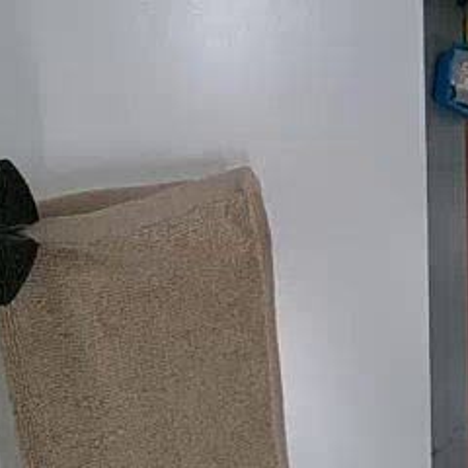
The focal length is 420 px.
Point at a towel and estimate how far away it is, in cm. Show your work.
Pixel: (156, 342)
Edges: (0, 338), (273, 317)
Apparent span = sqrt((273 - 0)^2 + (338 - 317)^2) = 274 px
Actual span ≈ 17.1 cm
Depth = focal length * actual span / apparent span = 420 * 17.1 / 274 = 26.2 cm
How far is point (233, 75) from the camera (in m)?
0.264
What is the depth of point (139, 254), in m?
0.237
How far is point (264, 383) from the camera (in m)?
0.292
